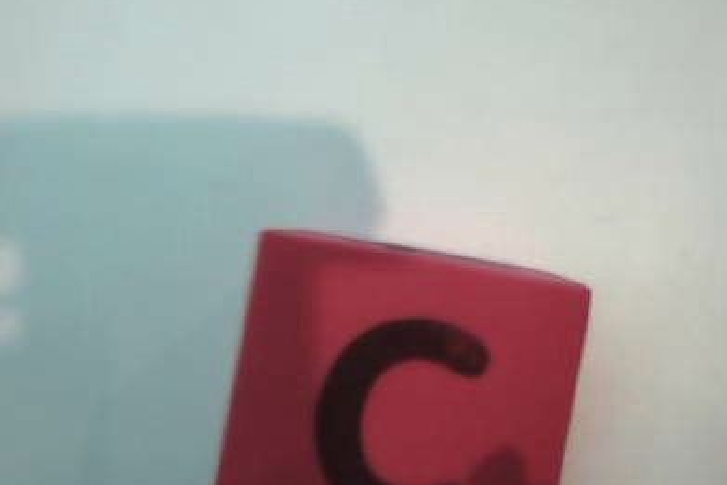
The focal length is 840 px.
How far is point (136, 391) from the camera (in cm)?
17.3
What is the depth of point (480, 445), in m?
0.123
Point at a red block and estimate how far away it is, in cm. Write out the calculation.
Location: (402, 402)
Edges: (235, 391), (563, 448)
Apparent size = √((563 − 235)² + (448 − 391)²) = 333 px
Real size ≈ 4.8 cm
Depth = focal length × real size ÷ apparent size = 840 × 4.8 ÷ 333 = 12.1 cm
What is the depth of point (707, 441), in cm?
17.3
